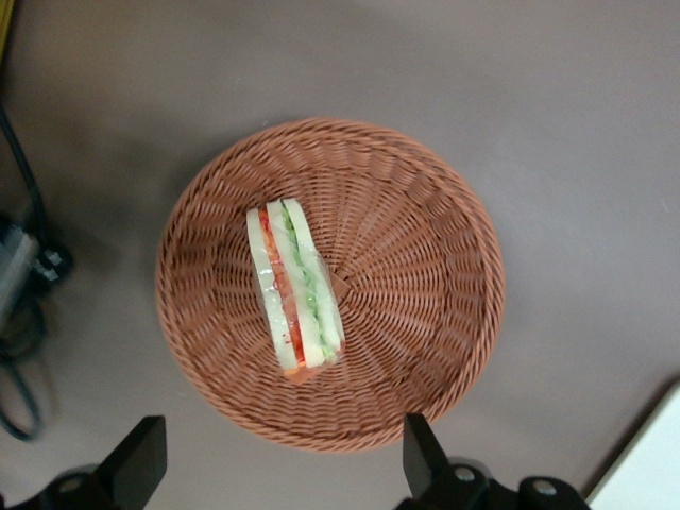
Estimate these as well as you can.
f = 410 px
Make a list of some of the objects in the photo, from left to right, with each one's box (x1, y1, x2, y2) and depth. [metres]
brown wicker basket: [156, 119, 504, 452]; 0.372 m
wrapped sandwich: [246, 199, 344, 384]; 0.296 m

